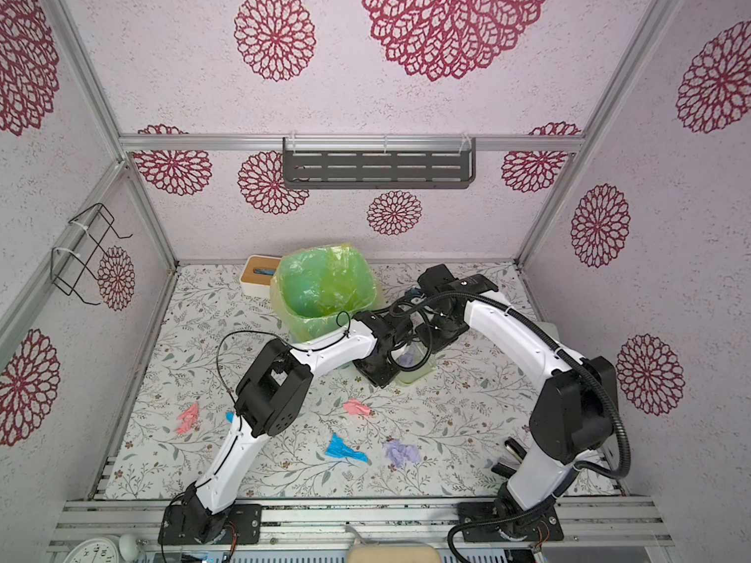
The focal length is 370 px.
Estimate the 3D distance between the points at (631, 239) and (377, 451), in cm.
75.8
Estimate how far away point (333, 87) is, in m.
0.855
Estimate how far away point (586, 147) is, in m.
0.942
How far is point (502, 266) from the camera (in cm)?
123.1
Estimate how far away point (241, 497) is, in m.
0.795
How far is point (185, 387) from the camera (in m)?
0.957
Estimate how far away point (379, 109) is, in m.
0.897
